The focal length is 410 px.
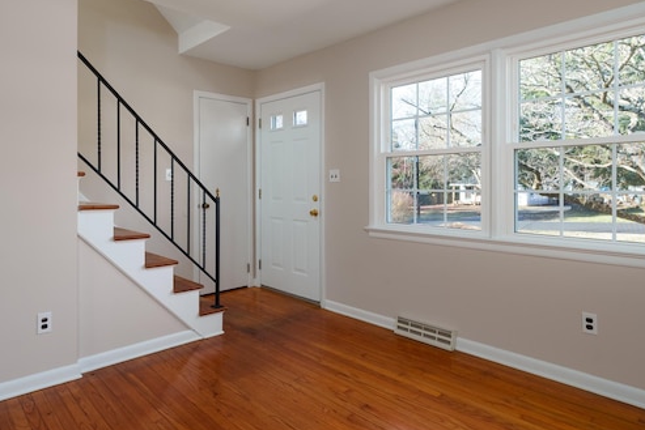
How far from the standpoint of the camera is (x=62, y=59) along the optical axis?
2.33m

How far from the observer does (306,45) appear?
3.77m

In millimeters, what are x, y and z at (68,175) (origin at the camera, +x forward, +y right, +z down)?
(2407, -1580, -245)

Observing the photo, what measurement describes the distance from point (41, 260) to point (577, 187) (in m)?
3.28

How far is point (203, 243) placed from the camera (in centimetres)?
420

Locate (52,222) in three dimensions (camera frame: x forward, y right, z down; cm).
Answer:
(237, -164, 5)

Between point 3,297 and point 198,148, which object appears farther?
point 198,148

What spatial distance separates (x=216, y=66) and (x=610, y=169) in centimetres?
358

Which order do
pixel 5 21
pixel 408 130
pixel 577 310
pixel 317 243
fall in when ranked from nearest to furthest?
pixel 5 21 < pixel 577 310 < pixel 408 130 < pixel 317 243

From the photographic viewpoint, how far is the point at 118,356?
2.75 meters

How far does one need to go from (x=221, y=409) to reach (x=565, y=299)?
2.13 meters

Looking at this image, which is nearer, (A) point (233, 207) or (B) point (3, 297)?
(B) point (3, 297)

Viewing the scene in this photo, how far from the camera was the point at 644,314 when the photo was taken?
93.8 inches

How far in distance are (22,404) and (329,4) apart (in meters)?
3.19

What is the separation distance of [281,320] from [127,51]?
2.82 meters

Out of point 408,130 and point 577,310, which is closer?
point 577,310

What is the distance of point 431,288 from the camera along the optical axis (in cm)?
325

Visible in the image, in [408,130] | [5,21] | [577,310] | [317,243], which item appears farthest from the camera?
[317,243]

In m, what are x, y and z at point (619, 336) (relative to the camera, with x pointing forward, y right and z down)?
(2.46, 1.65, 0.67)

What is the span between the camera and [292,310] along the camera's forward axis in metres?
3.95

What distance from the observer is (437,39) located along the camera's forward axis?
3076mm

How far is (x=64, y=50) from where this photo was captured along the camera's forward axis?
233 centimetres

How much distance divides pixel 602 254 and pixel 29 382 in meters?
3.41
